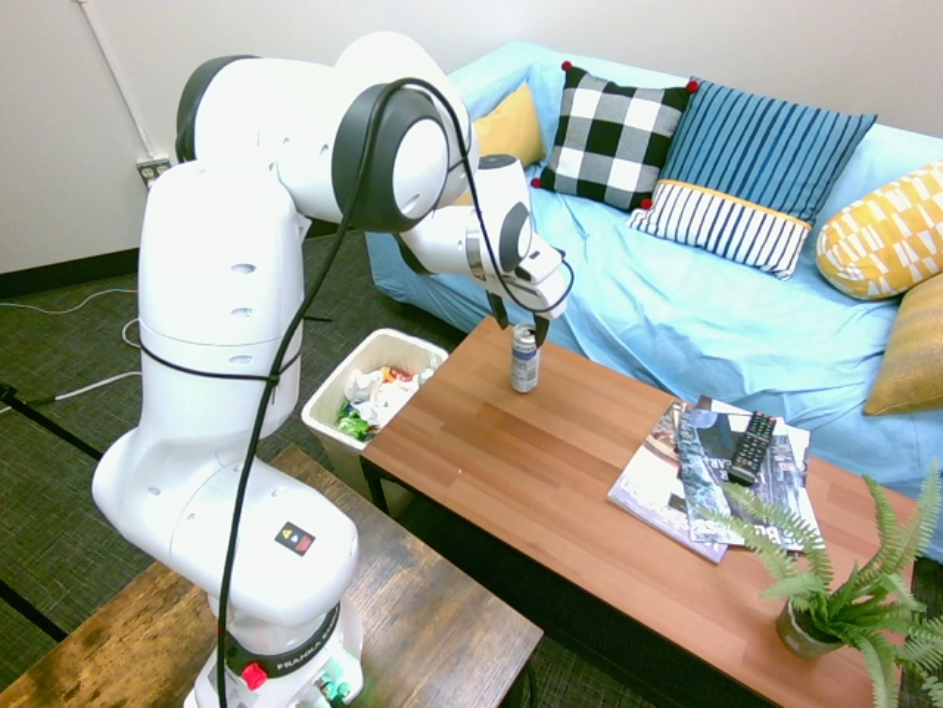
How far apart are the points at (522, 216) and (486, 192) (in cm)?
5.8
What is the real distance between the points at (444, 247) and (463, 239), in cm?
3.0
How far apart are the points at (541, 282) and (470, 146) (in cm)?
35.6
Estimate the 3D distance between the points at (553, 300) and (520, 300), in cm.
7.6
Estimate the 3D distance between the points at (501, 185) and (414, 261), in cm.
16.0
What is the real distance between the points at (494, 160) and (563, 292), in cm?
23.1
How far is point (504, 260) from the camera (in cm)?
79.0
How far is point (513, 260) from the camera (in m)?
0.799
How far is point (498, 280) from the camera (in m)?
0.988
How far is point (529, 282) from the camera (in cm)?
90.7
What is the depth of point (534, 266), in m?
0.888
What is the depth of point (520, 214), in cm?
79.9
